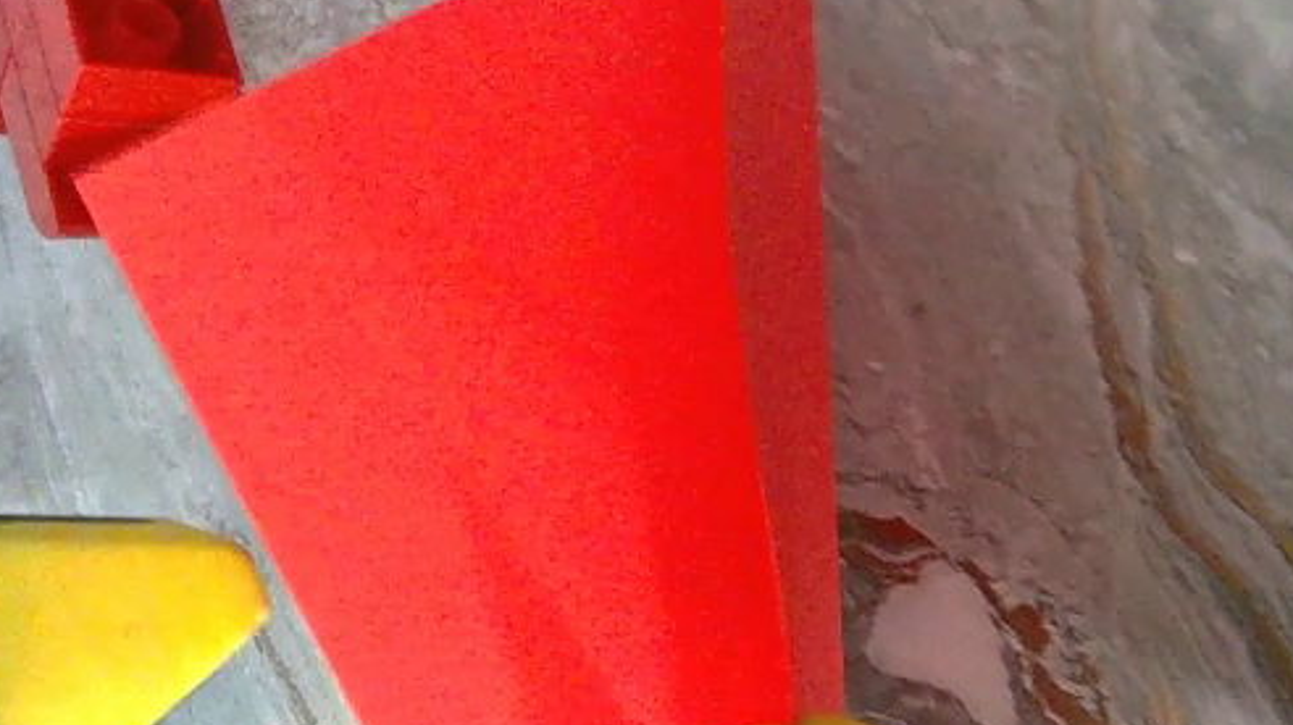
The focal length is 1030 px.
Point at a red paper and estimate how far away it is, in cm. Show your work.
Location: (432, 271)
Opposite edges: (433, 9), (798, 695)
Size in the image = sqrt((798 - 433)^2 + (695 - 9)^2) = 777 px
Physical size ≈ 7.5 cm
Distance from the camera = focal length * physical size / size in the image = 1030 * 7.5 / 777 = 9.9 cm
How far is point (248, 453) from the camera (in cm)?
10.4
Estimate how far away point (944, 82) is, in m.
0.12
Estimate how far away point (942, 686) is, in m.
0.12
